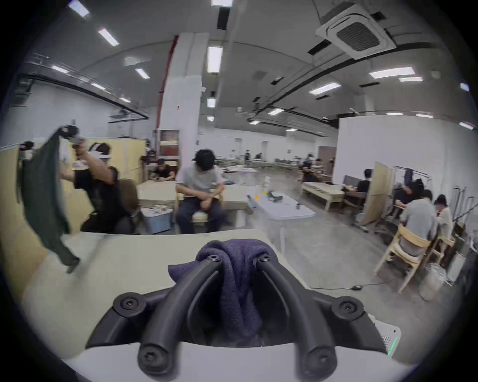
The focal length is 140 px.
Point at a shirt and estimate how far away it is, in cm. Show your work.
Pixel: (190, 177)
Endpoints: (178, 173), (222, 180)
Span in the image = √((222 - 178)² + (180 - 173)²) = 45 px
Real span ≈ 52.2 cm
Depth = focal length × real span / span in the image = 140 × 52.2 / 45 = 162.4 cm
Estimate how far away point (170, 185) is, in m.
2.423
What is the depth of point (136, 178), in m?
2.597
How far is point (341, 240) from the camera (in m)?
1.859
